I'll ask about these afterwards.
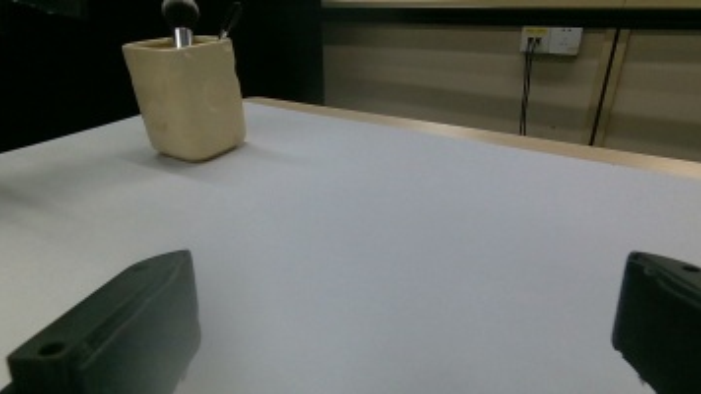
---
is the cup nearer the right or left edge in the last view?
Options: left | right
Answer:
left
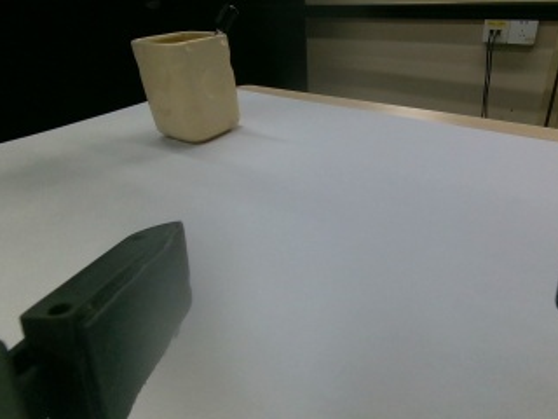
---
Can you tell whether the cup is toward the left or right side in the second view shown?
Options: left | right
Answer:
left
